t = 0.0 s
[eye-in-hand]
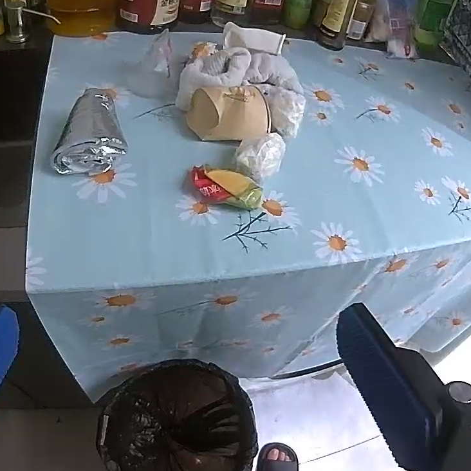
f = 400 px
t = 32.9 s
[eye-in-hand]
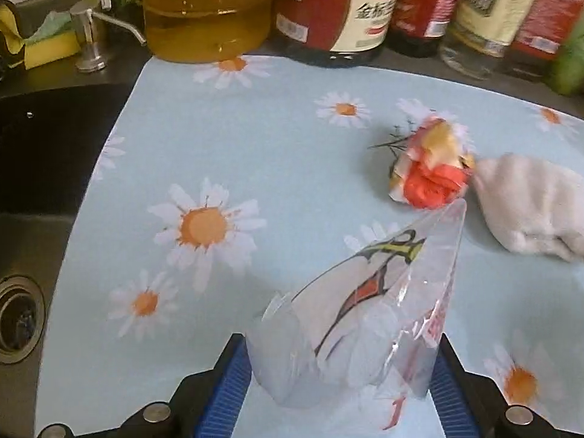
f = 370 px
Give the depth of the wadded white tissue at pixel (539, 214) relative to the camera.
That's 194 mm.
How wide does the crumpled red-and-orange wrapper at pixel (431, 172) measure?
About 40 mm.
